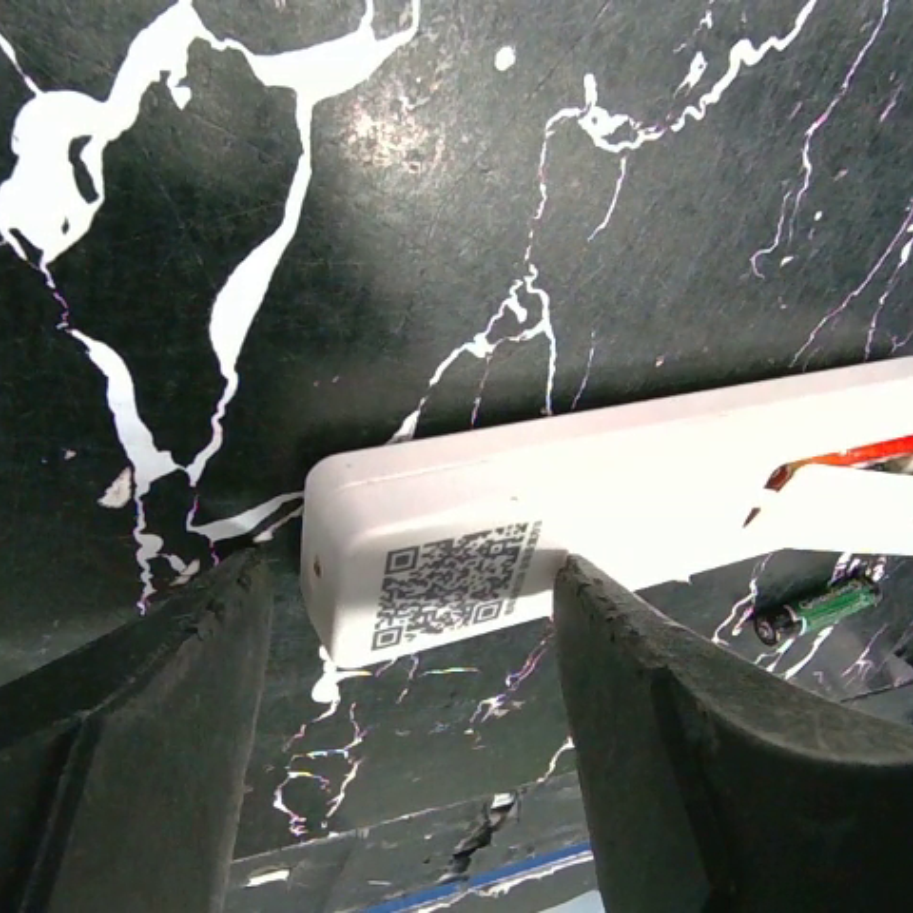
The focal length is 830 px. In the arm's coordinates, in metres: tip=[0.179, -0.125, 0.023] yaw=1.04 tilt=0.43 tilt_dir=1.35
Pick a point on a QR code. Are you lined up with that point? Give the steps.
QR code: pixel (455, 579)
Going straight down, the gripper lands at: (408, 562)
Offset right in the picture ≈ 0.003 m
Offset up in the picture ≈ 0.006 m (measured in the arm's xy plane; from this camera angle, the point appears below the landing spot)
Picture right, in the arm's axes = (cos(yaw), sin(yaw)) = (cos(1.04), sin(1.04)) = (0.506, 0.862)
Picture up, in the arm's axes = (-sin(yaw), cos(yaw)) = (-0.862, 0.506)
Move = offset right × picture right + offset up × picture up = 0.003 × (0.506, 0.862) + 0.006 × (-0.862, 0.506) = (-0.004, 0.006) m
Goal = tip + move = (0.179, -0.125) + (-0.004, 0.006) = (0.175, -0.119) m
Distance to move = √((-0.004)² + 0.006²) = 0.007 m
Lined up (within 0.02 m)? 0.007 < 0.02, so yes
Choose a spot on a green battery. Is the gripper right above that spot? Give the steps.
Green battery: pixel (830, 607)
Going straight down, the gripper lands at: (408, 562)
Offset right in the picture ≈ 0.143 m
Offset up in the picture ≈ -0.092 m
Picture right, in the arm's axes = (cos(yaw), sin(yaw)) = (cos(1.04), sin(1.04)) = (0.506, 0.862)
Picture up, in the arm's axes = (-sin(yaw), cos(yaw)) = (-0.862, 0.506)
Move = offset right × picture right + offset up × picture up = 0.143 × (0.506, 0.862) + (-0.092) × (-0.862, 0.506) = (0.152, 0.077) m
Goal = tip + move = (0.179, -0.125) + (0.152, 0.077) = (0.331, -0.048) m
Distance to move = √(0.152² + 0.077²) = 0.170 m
Lined up (within 0.02 m)? 0.170 ≥ 0.02, so no
